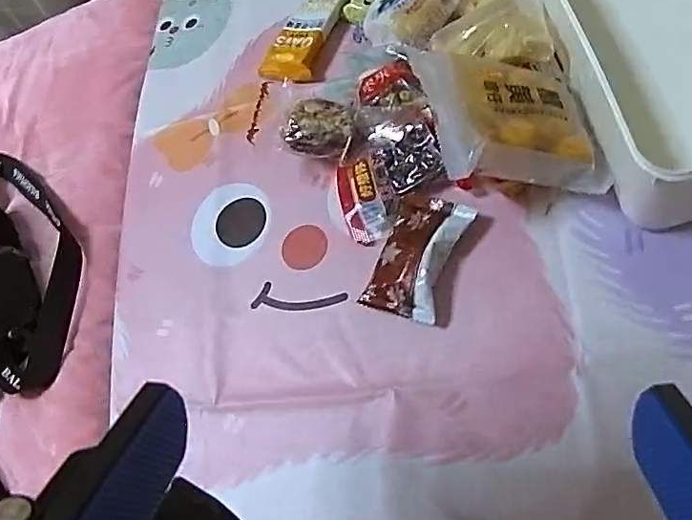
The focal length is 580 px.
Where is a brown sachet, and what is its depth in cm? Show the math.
Pixel: (412, 258)
Endpoints: (394, 315), (439, 198)
Size in the image = √((439 − 394)² + (315 − 198)²) = 125 px
Real size ≈ 8.1 cm
Distance = focal length × real size ÷ size in the image = 580 × 8.1 ÷ 125 = 37.6 cm
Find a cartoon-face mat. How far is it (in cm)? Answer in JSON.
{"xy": [503, 379], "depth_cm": 33.6}
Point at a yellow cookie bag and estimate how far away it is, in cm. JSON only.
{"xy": [523, 116], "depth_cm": 33.9}
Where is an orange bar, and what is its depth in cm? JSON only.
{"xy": [293, 43], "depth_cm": 46.5}
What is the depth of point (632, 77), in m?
0.409
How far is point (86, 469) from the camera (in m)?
0.084
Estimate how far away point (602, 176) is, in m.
0.352
